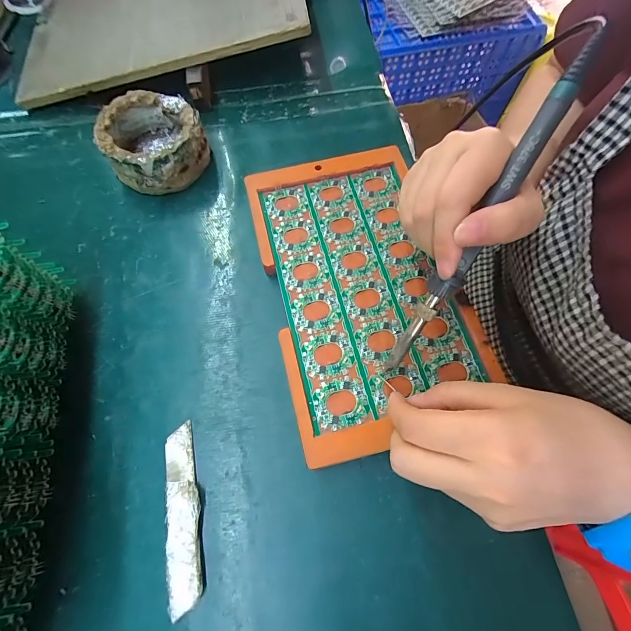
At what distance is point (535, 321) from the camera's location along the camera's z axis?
222 mm

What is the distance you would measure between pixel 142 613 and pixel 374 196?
1.059 ft

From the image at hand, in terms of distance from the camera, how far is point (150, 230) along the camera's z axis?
286mm

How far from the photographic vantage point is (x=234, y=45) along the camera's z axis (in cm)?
30.6

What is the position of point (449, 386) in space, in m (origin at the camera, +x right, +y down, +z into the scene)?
(0.078, 0.041, 0.194)

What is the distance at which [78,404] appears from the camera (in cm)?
23.2

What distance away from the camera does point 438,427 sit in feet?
0.532

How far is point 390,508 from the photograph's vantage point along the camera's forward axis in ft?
0.680

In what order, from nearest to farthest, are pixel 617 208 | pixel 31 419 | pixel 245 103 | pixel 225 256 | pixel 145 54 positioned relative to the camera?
pixel 617 208 < pixel 31 419 < pixel 225 256 < pixel 245 103 < pixel 145 54

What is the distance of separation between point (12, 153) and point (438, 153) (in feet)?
1.256

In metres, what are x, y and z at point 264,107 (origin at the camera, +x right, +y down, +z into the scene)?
(-0.051, -0.210, 0.337)

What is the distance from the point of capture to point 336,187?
0.948ft

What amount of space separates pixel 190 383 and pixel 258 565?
0.121 meters

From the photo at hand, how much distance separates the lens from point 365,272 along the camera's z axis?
10.13 inches

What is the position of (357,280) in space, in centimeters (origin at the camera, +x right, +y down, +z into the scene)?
(3.2, -2.7, 25.5)

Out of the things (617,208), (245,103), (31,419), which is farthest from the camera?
(245,103)

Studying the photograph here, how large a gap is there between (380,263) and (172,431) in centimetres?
19.2

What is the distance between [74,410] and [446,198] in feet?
0.896

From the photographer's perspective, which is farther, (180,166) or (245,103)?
(245,103)

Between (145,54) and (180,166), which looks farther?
(145,54)

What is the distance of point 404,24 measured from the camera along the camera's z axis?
890 mm

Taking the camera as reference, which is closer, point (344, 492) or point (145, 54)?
point (344, 492)

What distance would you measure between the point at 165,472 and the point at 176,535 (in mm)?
37
